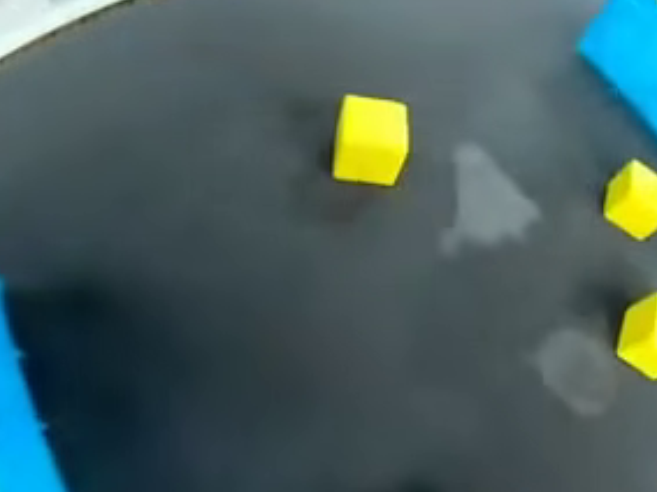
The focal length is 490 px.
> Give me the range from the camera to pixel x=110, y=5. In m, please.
Close to 1.289 m.
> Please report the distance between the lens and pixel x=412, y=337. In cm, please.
Roughly 21.0 cm.
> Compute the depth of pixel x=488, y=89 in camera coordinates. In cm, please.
Depth: 29.8 cm.
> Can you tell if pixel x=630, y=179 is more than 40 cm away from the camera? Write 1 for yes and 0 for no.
0
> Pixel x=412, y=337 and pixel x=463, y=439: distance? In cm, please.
Straight line: 5.0 cm.
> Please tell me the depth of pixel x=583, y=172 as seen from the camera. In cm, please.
27.8 cm.
